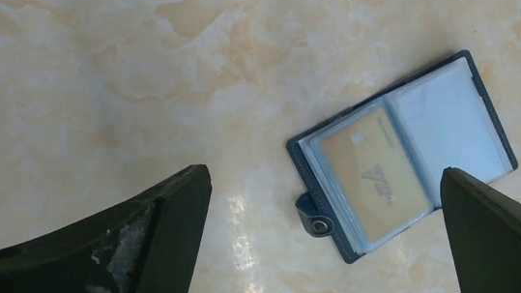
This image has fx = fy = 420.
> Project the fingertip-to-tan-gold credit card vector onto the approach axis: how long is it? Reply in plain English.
To be level with the tan-gold credit card, the gripper must still advance 9.7 cm.
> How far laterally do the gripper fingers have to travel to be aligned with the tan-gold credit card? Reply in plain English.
The side offset from the fingertips to the tan-gold credit card works out to 3.1 cm to the right.
